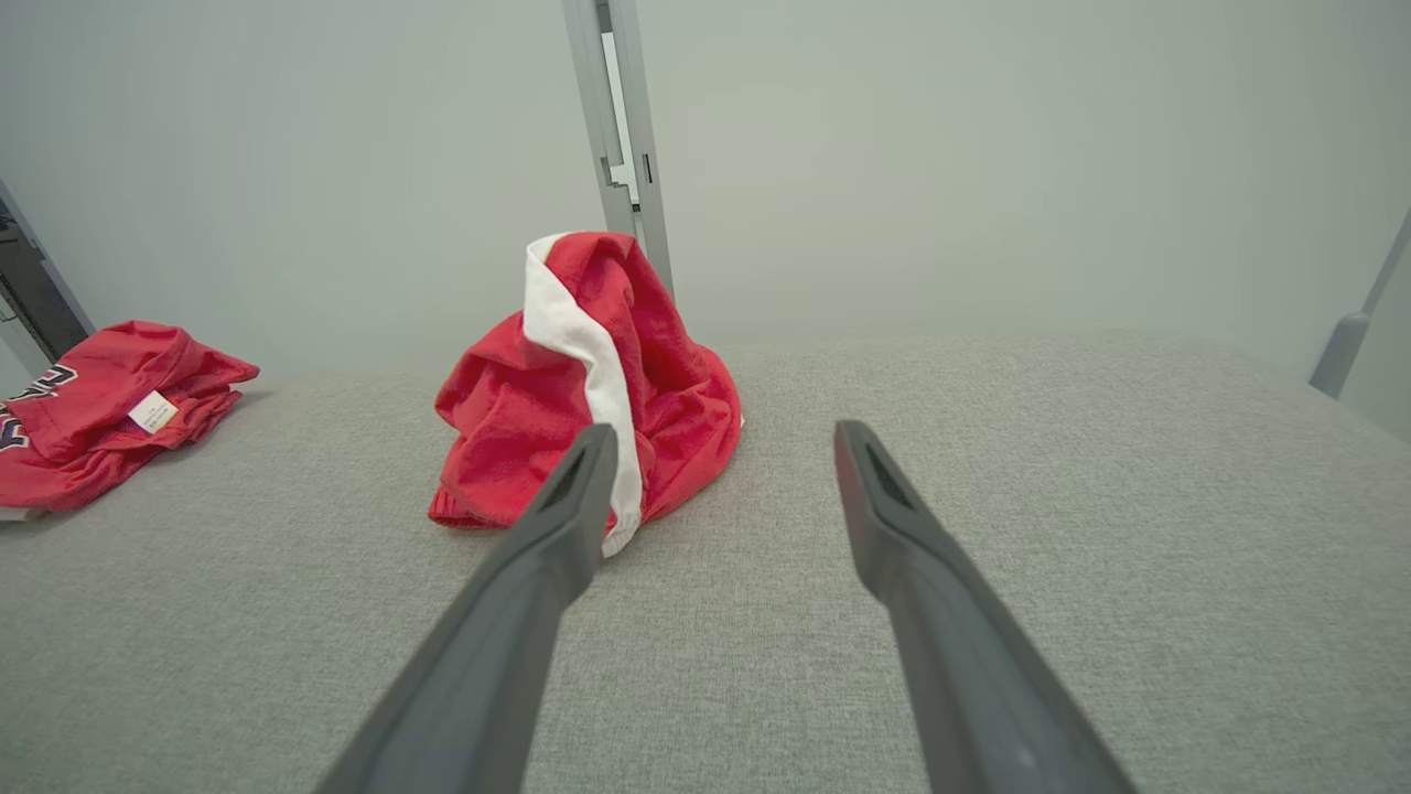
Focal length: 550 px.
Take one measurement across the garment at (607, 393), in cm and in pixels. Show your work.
Actual span ≈ 15.6 cm
Endpoints: (458, 365), (739, 419)
Span in pixels = √((739 − 458)² + (419 − 365)²) = 286 px
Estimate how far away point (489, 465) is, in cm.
24.9
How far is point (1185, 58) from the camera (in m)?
0.580
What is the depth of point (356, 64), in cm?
66.3
